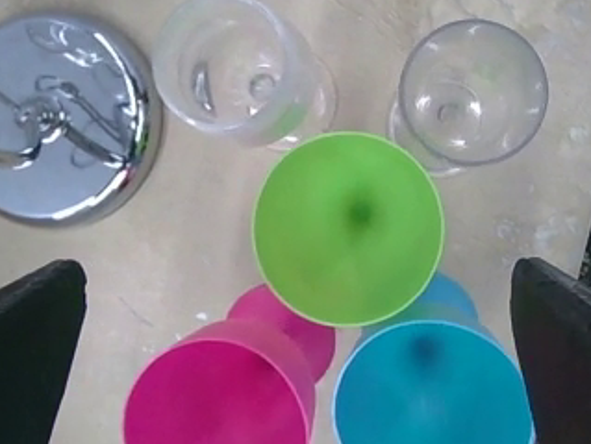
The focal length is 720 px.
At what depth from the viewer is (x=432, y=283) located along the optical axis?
45.9cm

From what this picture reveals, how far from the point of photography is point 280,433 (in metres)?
0.377

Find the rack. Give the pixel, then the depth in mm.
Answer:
[49,115], 472 mm

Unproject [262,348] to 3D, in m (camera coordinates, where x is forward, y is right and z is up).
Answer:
(0.325, -0.014, -0.055)

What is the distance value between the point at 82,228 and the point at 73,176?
40 millimetres

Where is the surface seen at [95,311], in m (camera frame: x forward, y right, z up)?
(0.505, -0.135, -0.060)

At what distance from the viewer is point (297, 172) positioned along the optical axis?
32.5 cm

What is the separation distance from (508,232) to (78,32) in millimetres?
310

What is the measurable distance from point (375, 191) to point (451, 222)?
0.145 metres

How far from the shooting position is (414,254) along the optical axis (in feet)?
1.051

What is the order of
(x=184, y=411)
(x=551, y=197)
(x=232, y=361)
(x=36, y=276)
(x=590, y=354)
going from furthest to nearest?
(x=551, y=197), (x=232, y=361), (x=184, y=411), (x=36, y=276), (x=590, y=354)

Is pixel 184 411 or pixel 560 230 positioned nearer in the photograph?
pixel 184 411

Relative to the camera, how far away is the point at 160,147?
0.489 meters

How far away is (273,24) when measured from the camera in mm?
296

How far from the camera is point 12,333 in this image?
119 millimetres

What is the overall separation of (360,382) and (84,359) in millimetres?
234

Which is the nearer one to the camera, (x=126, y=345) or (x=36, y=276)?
(x=36, y=276)

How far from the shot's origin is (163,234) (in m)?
0.494
